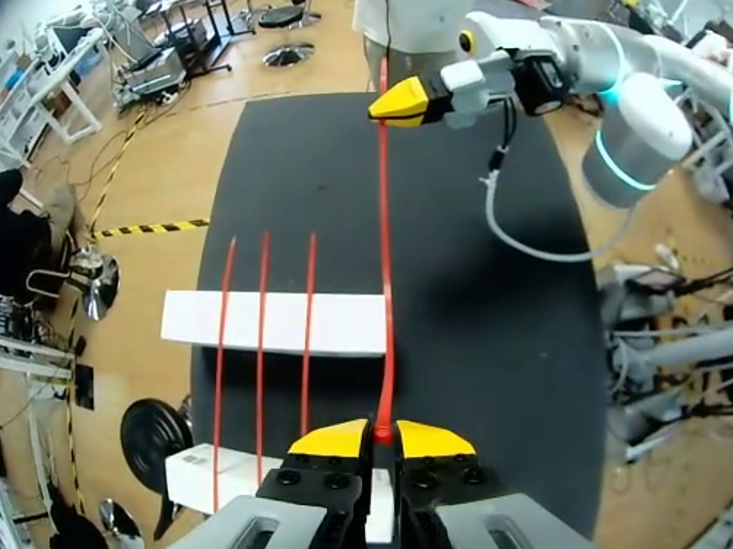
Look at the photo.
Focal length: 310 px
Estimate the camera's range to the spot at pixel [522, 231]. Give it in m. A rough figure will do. 0.48
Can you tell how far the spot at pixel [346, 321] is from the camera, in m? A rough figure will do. 0.32
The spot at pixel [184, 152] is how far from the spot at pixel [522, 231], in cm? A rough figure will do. 182
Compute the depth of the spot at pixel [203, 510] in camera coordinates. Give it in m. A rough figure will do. 0.25
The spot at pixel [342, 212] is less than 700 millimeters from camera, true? Yes.
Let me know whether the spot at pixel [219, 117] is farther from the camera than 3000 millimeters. No.
